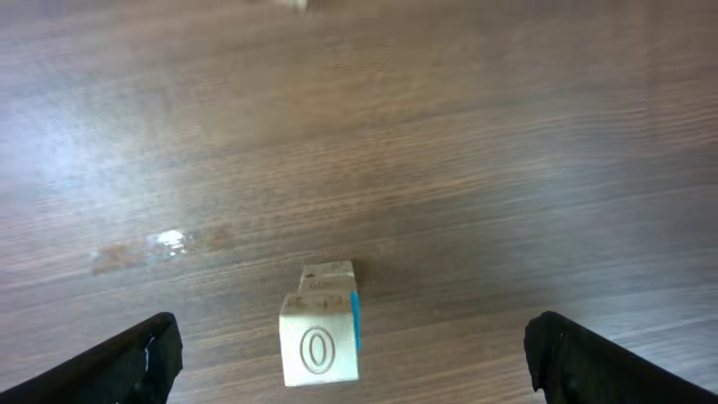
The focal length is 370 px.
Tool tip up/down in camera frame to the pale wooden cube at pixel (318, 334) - down
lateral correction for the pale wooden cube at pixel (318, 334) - left
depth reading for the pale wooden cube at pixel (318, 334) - 14.6cm
